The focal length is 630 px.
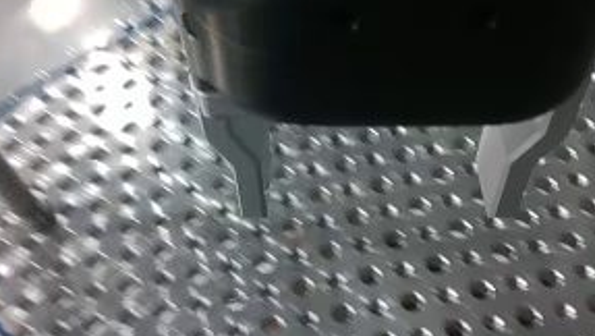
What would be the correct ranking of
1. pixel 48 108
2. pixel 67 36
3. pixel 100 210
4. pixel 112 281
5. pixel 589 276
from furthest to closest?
pixel 67 36 → pixel 48 108 → pixel 100 210 → pixel 112 281 → pixel 589 276

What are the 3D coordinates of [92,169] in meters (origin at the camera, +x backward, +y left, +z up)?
(-0.302, 0.096, -0.001)

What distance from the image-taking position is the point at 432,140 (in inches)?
11.50

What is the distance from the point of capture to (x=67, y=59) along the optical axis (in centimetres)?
34.5

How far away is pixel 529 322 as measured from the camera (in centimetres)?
23.9

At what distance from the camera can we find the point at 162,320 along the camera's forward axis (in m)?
0.255

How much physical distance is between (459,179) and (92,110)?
0.602ft

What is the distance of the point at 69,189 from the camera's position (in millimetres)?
296

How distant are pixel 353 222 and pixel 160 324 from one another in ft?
0.296

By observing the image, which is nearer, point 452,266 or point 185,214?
point 452,266

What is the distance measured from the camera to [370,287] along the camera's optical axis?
253mm

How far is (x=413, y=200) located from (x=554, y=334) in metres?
0.079

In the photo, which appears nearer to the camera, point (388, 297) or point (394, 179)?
point (388, 297)

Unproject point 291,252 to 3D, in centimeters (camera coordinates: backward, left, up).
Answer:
(-26.6, 0.3, -3.6)

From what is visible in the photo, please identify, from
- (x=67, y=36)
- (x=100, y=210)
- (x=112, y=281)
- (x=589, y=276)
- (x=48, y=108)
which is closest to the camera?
(x=589, y=276)

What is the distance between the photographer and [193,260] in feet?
0.882

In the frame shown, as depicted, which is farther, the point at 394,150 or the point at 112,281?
the point at 394,150

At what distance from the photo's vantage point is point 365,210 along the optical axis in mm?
274

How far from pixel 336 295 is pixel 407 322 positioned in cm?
3.0

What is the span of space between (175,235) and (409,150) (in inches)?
4.42

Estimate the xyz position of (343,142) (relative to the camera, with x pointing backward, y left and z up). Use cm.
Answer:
(-29.6, -2.2, 1.2)

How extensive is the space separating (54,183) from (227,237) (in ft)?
0.291

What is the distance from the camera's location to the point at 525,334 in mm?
235
